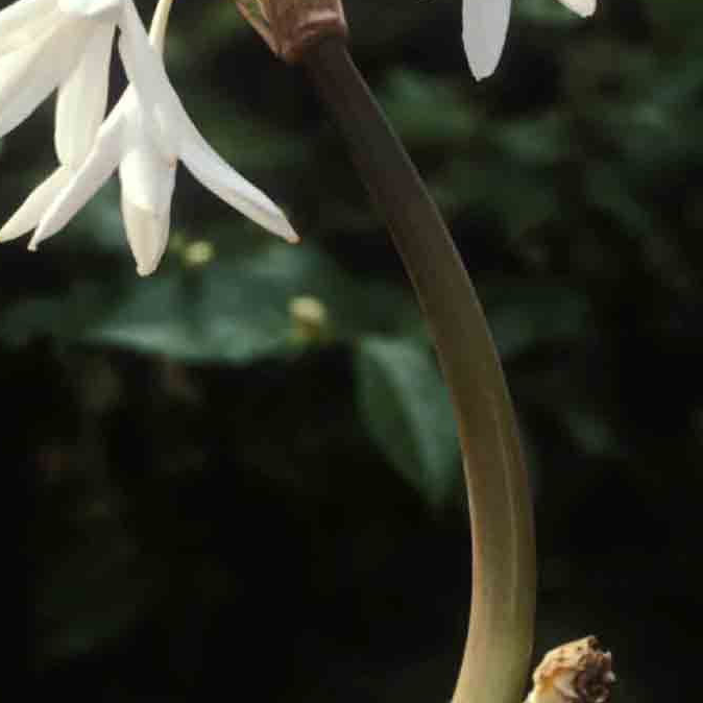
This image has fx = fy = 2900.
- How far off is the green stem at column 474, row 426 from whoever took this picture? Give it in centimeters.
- The image puts the green stem at column 474, row 426 at a depth of 62.6 cm.
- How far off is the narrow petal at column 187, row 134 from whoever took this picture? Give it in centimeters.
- The image puts the narrow petal at column 187, row 134 at a depth of 58.1 cm.
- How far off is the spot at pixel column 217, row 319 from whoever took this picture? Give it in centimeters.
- The image puts the spot at pixel column 217, row 319 at a depth of 88.7 cm.
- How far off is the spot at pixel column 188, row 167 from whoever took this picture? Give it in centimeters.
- The image puts the spot at pixel column 188, row 167 at a depth of 57.5 cm.
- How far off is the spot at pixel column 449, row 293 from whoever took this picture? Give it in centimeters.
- The image puts the spot at pixel column 449, row 293 at a depth of 62.2 cm.
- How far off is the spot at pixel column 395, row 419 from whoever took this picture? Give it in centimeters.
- The image puts the spot at pixel column 395, row 419 at a depth of 85.8 cm.
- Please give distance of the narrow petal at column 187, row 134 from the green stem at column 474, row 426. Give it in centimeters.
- The Euclidean distance from the narrow petal at column 187, row 134 to the green stem at column 474, row 426 measures 9.6 cm.
